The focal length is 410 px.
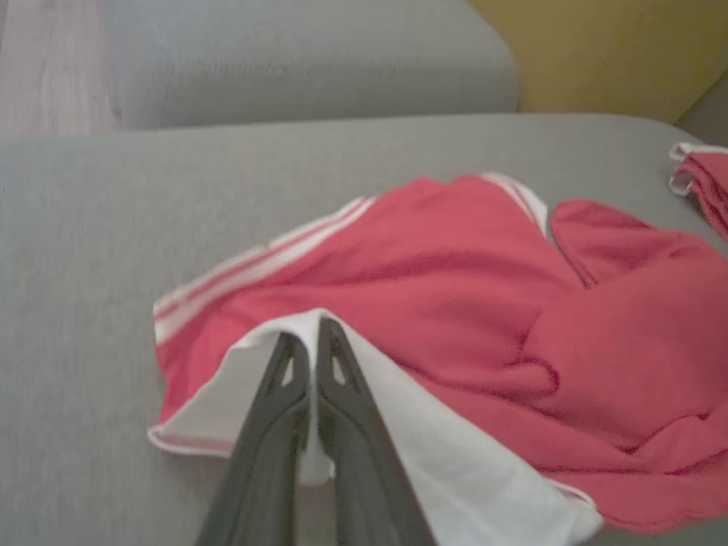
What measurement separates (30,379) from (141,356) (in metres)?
0.05

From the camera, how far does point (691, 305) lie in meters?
0.24

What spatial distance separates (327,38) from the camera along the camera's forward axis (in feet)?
1.68

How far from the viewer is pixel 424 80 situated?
0.57 metres

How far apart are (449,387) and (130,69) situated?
1.723 ft

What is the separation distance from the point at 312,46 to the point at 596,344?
0.46 metres

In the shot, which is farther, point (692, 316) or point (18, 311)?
point (692, 316)

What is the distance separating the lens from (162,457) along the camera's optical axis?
160 millimetres

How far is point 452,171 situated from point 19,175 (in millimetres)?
310

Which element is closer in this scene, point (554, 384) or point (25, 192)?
point (554, 384)

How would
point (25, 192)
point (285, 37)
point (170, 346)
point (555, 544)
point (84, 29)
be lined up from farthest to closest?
point (84, 29) > point (285, 37) > point (25, 192) > point (170, 346) > point (555, 544)

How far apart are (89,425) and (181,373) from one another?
44 millimetres

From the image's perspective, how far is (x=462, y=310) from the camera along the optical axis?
0.20m

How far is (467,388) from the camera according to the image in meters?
0.19

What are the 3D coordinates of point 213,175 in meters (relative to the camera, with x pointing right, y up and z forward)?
(-0.104, 0.068, 0.277)

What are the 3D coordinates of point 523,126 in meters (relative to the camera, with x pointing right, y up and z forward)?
(0.163, 0.151, 0.453)

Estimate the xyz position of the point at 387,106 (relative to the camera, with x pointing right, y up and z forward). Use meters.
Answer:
(0.030, 0.219, 0.559)

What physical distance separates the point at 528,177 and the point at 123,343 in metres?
0.34

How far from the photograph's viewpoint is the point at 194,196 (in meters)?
0.26

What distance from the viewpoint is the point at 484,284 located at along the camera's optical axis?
21.8 cm

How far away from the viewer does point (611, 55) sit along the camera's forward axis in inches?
24.56

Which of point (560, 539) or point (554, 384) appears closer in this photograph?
point (560, 539)

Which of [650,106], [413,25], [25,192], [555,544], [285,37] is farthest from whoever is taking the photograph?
[650,106]
